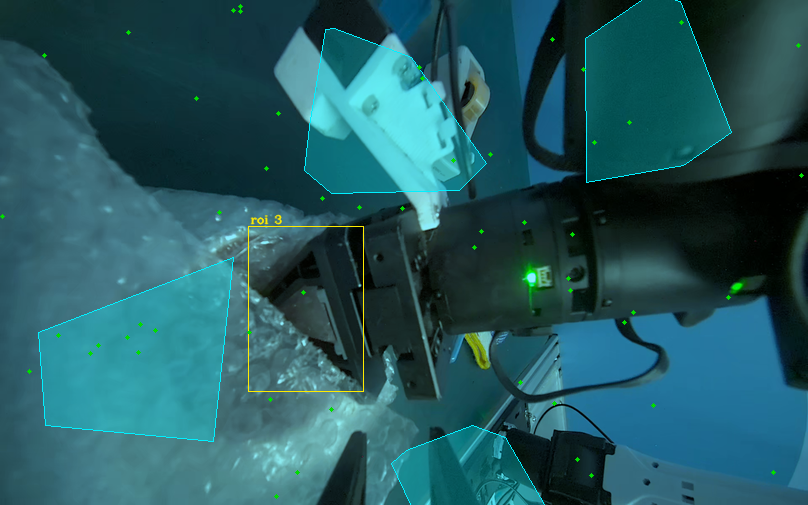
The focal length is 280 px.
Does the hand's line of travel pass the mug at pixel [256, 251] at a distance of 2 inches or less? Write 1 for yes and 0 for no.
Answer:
0
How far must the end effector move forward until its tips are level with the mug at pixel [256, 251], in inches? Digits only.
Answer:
2.0
